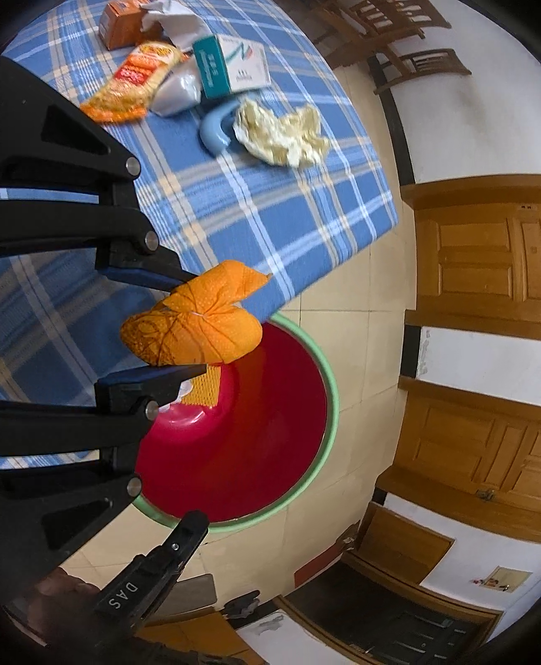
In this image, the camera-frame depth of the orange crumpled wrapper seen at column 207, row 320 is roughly 10 centimetres.
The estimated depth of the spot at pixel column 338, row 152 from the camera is 23 centimetres.
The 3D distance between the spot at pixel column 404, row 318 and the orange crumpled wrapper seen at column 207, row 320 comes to 174 centimetres.
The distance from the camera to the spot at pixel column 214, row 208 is 16 centimetres.
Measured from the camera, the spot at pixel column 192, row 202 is 15 centimetres away.
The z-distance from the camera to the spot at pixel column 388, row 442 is 167 centimetres.
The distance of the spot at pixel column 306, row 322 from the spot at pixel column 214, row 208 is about 87 centimetres.
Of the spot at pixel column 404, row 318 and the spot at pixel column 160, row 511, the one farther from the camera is the spot at pixel column 404, row 318.
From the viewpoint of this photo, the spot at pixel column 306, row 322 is 100 centimetres away.
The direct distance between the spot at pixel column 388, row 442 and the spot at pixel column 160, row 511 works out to 196 centimetres.
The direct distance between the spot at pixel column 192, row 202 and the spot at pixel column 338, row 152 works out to 19 centimetres.
